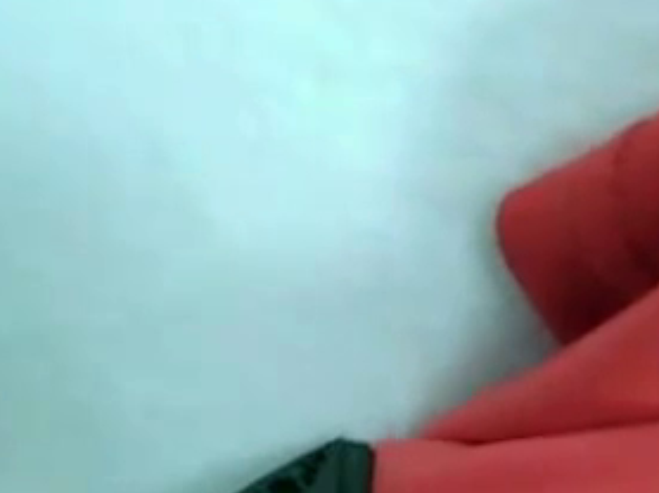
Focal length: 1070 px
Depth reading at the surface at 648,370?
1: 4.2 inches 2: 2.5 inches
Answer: 1: 4.2 inches
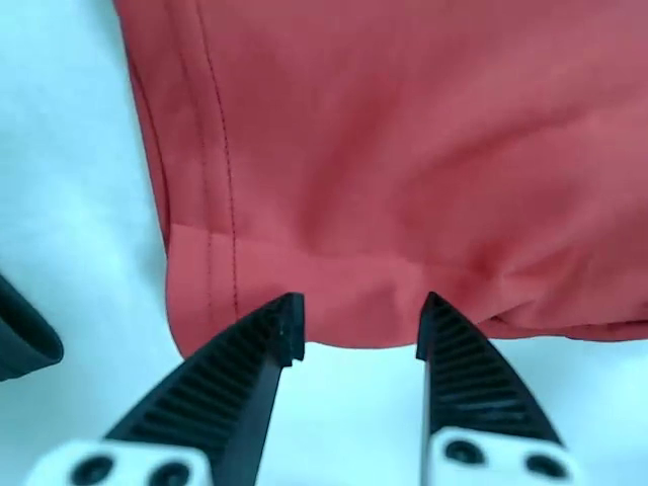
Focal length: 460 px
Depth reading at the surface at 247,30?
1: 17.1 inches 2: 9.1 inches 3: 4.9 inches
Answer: 3: 4.9 inches
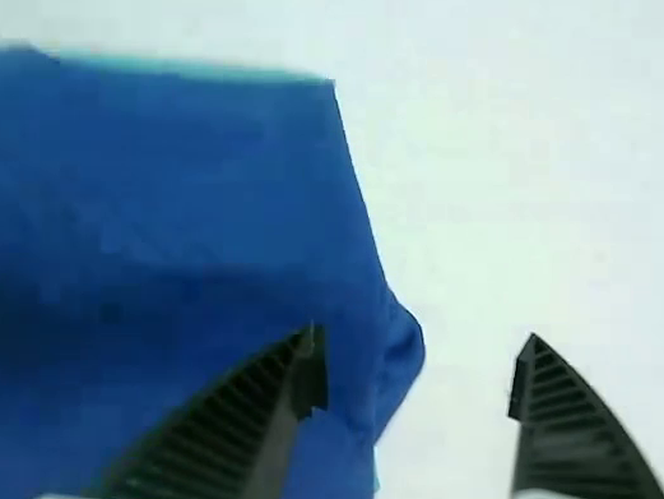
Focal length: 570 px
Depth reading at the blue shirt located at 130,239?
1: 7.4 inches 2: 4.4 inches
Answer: 1: 7.4 inches
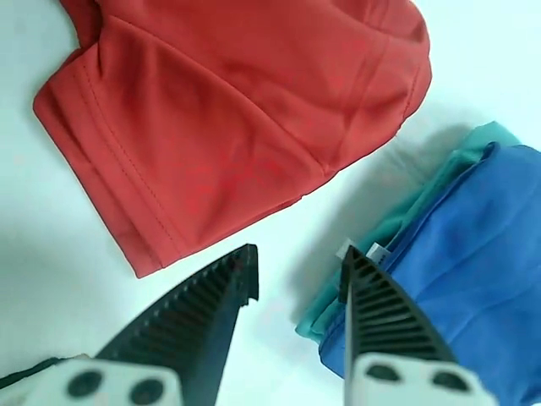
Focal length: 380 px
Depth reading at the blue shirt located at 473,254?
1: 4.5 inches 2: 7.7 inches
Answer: 2: 7.7 inches
